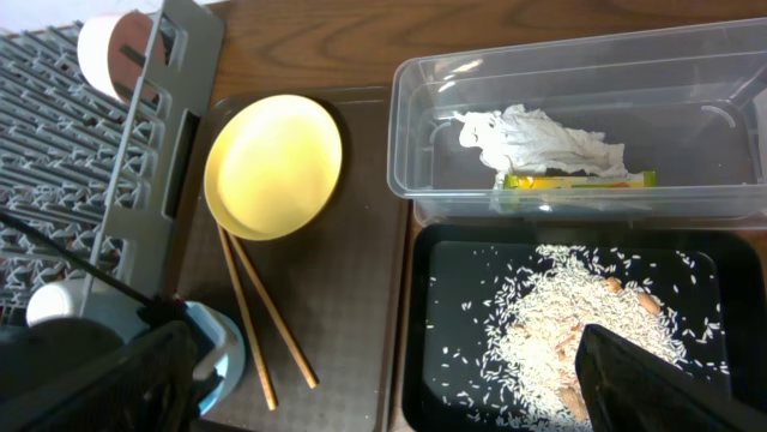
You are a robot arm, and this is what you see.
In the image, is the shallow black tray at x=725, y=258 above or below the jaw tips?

above

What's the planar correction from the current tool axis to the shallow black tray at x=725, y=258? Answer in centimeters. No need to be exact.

right by 29 cm; down by 10 cm

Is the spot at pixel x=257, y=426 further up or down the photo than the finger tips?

down

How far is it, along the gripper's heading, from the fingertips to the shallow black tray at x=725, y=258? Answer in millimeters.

about 211 mm

